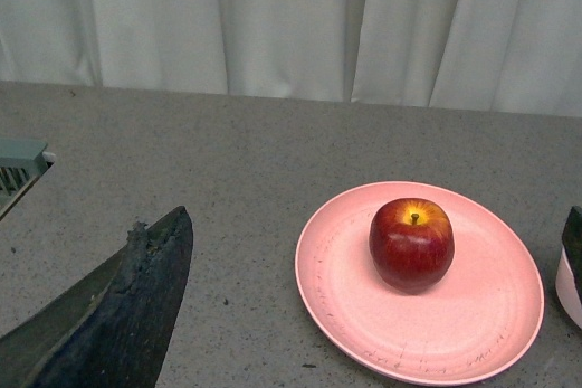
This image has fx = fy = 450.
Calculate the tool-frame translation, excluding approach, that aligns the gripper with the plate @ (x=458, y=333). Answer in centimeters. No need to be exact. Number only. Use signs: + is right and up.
[10, -27]

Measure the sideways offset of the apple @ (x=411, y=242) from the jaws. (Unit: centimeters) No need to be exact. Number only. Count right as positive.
6

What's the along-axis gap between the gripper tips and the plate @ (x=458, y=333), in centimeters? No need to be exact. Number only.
17

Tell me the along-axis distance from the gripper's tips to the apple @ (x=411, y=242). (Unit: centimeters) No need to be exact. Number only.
20

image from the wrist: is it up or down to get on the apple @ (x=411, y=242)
down

